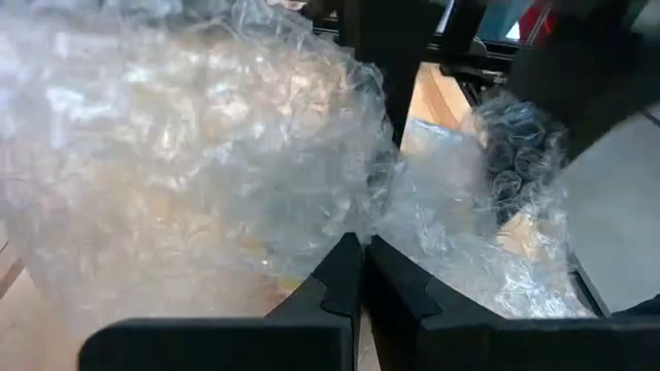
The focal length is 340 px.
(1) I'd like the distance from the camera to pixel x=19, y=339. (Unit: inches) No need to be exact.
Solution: I'd estimate 7 in.
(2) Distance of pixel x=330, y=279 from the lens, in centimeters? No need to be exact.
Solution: It's about 7 cm away.
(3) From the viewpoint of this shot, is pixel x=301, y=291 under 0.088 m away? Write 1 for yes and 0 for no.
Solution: 1
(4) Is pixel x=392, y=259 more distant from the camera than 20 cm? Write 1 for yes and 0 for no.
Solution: 0
